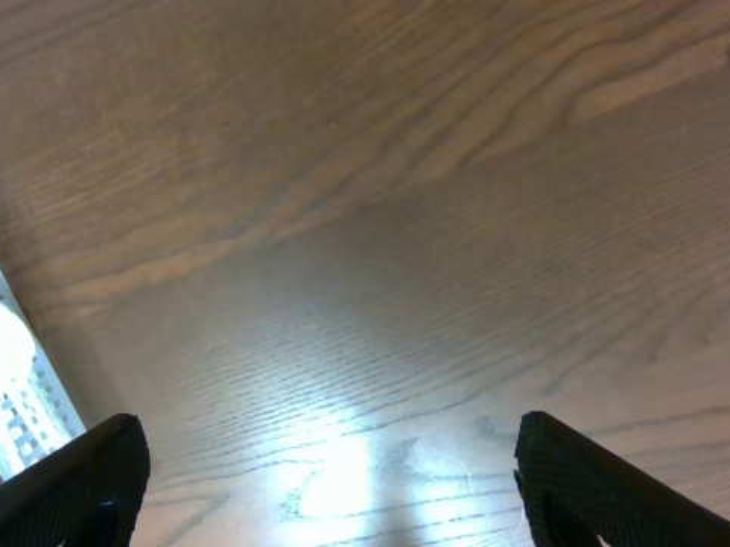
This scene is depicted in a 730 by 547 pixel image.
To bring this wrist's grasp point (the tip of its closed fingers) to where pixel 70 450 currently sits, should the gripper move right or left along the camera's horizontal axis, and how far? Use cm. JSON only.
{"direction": "left", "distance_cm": 3.6}

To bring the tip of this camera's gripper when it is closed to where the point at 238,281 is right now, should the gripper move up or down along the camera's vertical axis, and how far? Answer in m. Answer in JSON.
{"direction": "up", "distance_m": 0.028}

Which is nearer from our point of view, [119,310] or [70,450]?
[70,450]

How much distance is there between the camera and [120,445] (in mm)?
81

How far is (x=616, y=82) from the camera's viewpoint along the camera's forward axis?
0.339m

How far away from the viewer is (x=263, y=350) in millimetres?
377

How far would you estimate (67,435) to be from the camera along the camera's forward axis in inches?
14.50

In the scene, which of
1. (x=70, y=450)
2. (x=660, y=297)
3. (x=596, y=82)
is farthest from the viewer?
(x=660, y=297)

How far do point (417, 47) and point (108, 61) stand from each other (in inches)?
8.75

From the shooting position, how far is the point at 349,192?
0.355 meters

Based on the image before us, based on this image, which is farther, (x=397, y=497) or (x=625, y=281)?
(x=397, y=497)

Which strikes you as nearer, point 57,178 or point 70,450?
point 70,450

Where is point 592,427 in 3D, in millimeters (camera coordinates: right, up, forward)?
(167, -114, 379)

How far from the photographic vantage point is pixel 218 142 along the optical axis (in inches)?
13.82

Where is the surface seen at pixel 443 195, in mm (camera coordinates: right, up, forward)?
(54, 55, 354)

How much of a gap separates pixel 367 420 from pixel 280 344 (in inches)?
3.52

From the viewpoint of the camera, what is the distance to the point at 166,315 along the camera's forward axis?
37.4 centimetres

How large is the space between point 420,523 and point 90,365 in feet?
0.967

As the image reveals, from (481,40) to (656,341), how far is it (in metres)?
0.243

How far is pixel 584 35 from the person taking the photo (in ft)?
1.097

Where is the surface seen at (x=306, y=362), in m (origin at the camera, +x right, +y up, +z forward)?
(-0.046, -0.068, 0.377)

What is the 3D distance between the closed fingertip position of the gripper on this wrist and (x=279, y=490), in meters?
0.339

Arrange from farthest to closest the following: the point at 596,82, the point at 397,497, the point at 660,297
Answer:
the point at 397,497 > the point at 660,297 > the point at 596,82

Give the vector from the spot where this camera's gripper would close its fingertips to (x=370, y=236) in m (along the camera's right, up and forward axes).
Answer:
(0.012, 0.061, 0.265)

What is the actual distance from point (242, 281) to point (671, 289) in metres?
0.305

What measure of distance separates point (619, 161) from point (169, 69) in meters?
0.320

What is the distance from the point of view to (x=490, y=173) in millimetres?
351
